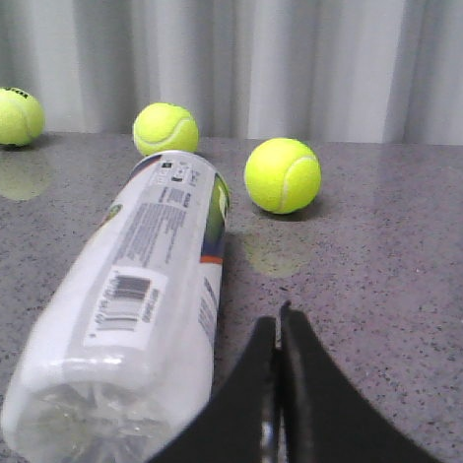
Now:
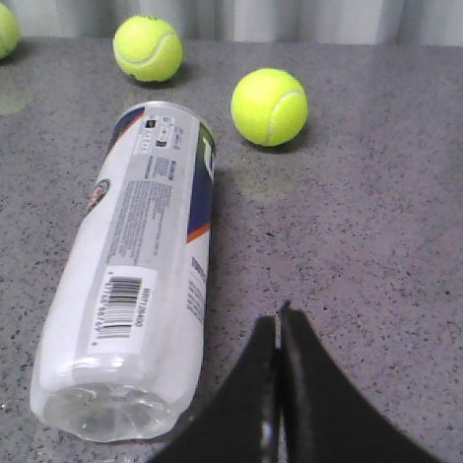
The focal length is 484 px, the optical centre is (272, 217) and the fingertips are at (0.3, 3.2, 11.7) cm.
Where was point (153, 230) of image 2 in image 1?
[165, 242]
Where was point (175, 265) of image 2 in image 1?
[188, 277]
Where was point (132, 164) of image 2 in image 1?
[146, 191]
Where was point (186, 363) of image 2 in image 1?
[194, 382]
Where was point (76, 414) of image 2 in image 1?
[52, 445]
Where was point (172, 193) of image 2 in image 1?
[187, 217]
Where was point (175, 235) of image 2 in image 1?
[189, 252]
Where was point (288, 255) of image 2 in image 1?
[303, 308]
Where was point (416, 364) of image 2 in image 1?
[459, 421]
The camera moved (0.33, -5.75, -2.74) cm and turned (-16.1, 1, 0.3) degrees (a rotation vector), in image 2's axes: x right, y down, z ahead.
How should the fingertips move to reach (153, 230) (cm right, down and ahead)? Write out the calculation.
In image 1: (165, 242)
Lens distortion: small
Corrected for the turn = (165, 242) rotated by (16.1, -1, -0.3) degrees = (153, 104)
Shift in y = 104 - 230 = -126 px
Pixels from centre = 104 - 217 = -113 px
Depth = (focal length × move down - pixels from centre × move ahead) / shift = (484 × (-5.75) - (-113) × (-2.74)) / (-126) = (-2783 - 309.62) / (-126) = -3092.62 / (-126) = 24.5 cm
Right of the camera = (x - centre x) × depth / focal length = (153 - 272) × 24.5 / 484 = -6.0 cm
Down from the camera = (y - centre y) × depth / focal length = (230 - 217) × 24.5 / 484 = 0.7 cm
From the fingertips = (right, down, depth) - fingertips = (-6.0, 0.7, 24.5) - (0.3, 3.2, 11.7) = (-6.3, -2.5, 12.8) cm
Would the fingertips close on that exact spot? no
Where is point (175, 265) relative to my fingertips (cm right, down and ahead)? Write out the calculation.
In image 1: (188, 277)
Lens distortion: small
Corrected for the turn = (188, 277) rotated by (16.1, -1, -0.3) degrees = (179, 140)
Shift in y = 140 - 265 = -125 px
Pixels from centre = 140 - 217 = -77 px
Depth = (focal length × move down - pixels from centre × move ahead) / shift = (484 × (-5.75) - (-77) × (-2.74)) / (-125) = (-2783 - 210.98) / (-125) = -2993.98 / (-125) = 24.0 cm
Right of the camera = (x - centre x) × depth / focal length = (175 - 272) × 24.0 / 484 = -4.8 cm
Down from the camera = (y - centre y) × depth / focal length = (265 - 217) × 24.0 / 484 = 2.4 cm
From the fingertips = (right, down, depth) - fingertips = (-4.8, 2.4, 24.0) - (0.3, 3.2, 11.7) = (-5.1, -0.8, 12.3) cm
Would the fingertips close on that exact spot? no
